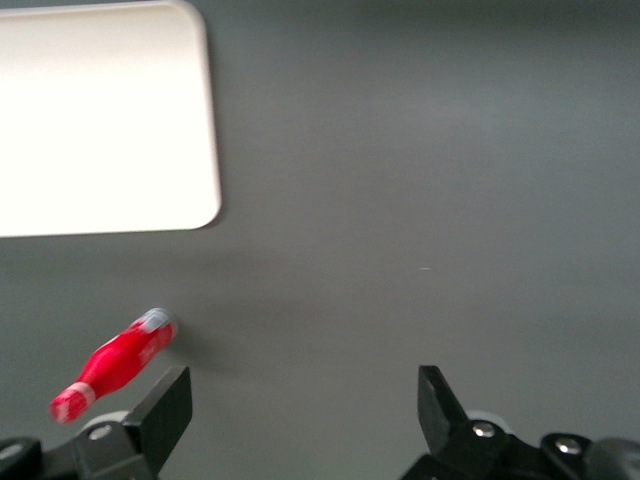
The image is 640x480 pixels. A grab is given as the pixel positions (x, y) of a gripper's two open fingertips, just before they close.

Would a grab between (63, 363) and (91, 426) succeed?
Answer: Yes

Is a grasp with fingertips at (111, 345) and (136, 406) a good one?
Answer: No

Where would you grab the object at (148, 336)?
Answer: [[80, 369], [96, 416]]

